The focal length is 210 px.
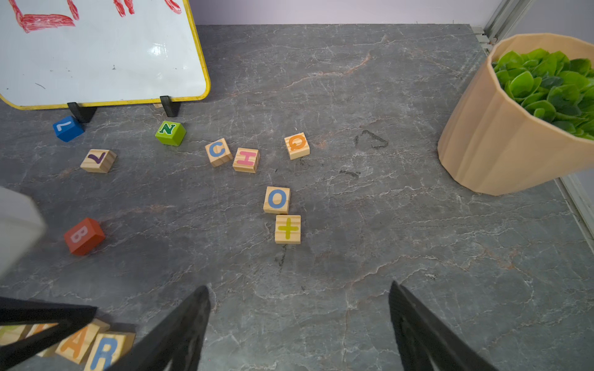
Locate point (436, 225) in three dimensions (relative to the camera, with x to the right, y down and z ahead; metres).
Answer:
(0.169, 0.051, 0.255)

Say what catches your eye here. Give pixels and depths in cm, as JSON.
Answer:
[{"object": "blue cube", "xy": [68, 128], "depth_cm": 32.5}, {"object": "letter blocks", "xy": [77, 342], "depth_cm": 20.2}]

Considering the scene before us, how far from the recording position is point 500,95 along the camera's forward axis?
0.183 m

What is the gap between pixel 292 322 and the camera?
0.215m

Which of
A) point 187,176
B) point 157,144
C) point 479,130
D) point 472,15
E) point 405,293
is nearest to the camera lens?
point 405,293

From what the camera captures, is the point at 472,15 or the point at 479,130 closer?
the point at 479,130

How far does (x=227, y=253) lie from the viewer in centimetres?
24.9

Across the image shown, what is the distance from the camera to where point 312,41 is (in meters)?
0.432

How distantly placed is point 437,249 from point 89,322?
1.246 feet

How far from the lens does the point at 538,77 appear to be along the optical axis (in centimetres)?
19.1

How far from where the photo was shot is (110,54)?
0.979 feet

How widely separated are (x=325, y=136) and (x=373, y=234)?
150mm

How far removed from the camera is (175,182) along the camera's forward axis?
0.294 meters

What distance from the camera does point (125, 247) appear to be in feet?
0.842

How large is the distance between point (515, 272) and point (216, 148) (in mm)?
390

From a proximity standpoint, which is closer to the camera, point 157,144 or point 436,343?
point 436,343

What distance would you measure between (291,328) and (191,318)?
16.2 cm

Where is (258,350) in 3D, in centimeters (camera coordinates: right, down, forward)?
(-3.9, 15.6, 20.6)
